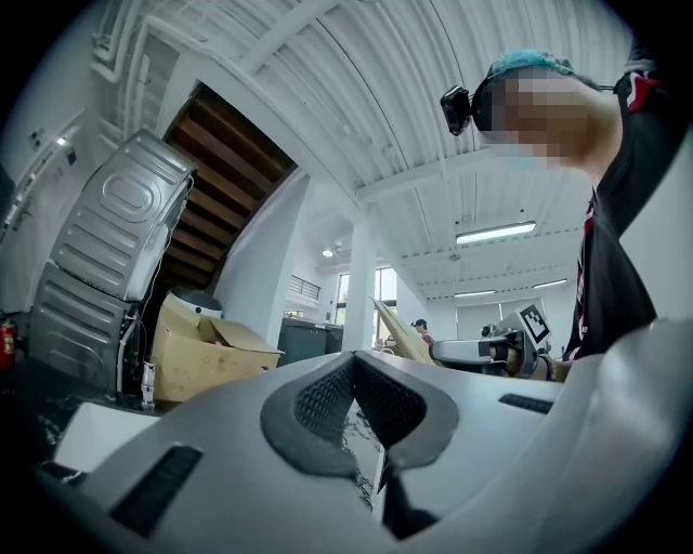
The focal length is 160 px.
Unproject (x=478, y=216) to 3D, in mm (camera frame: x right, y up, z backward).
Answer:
(1884, 840, -1934)

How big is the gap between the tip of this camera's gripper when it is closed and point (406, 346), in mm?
127

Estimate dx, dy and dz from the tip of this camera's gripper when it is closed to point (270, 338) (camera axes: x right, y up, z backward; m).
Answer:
(-0.510, -0.357, -0.844)

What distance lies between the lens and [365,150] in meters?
1.41

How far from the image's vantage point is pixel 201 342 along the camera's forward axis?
480mm

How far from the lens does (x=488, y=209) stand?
1761 mm

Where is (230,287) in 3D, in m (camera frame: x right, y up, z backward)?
(-1.353, -0.145, -1.633)

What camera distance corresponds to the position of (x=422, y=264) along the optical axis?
3.12m

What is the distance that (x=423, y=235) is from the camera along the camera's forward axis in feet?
8.43

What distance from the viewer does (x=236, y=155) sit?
3.941ft

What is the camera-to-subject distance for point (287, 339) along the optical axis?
3.885ft

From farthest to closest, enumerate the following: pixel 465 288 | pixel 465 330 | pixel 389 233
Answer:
pixel 465 330 → pixel 465 288 → pixel 389 233

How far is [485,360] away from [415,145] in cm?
183.2

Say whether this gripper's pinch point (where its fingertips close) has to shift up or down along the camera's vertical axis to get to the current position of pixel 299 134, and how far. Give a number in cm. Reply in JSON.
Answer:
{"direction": "up", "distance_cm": 120.9}

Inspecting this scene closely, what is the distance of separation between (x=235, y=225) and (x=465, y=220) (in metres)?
3.06

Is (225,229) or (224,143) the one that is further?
(225,229)

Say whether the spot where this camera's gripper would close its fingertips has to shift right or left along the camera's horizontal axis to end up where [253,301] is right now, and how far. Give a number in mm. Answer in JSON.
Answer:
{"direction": "left", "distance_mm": 754}

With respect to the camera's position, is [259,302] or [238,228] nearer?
[259,302]

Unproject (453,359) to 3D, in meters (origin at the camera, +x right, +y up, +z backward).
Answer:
(0.138, -0.112, -0.179)

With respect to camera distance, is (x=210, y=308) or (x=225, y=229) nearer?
(x=210, y=308)

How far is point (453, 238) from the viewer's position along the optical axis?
2.15 m

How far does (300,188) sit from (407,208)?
141.8cm

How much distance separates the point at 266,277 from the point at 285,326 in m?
0.41

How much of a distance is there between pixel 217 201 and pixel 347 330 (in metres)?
1.99

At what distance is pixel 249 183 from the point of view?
55.56 inches

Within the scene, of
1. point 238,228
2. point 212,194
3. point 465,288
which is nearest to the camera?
point 212,194

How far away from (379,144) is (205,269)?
2546 mm
